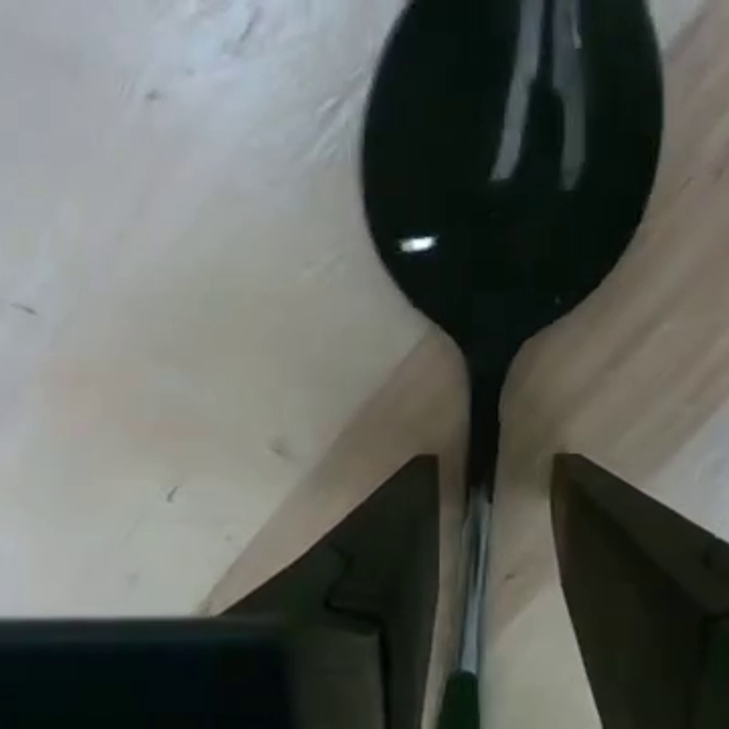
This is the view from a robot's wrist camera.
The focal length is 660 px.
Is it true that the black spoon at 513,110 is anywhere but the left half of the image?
yes
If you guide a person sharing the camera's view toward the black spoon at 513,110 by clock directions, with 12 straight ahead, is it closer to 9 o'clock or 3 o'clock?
3 o'clock
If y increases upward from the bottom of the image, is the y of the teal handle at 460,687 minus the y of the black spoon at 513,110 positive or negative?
negative
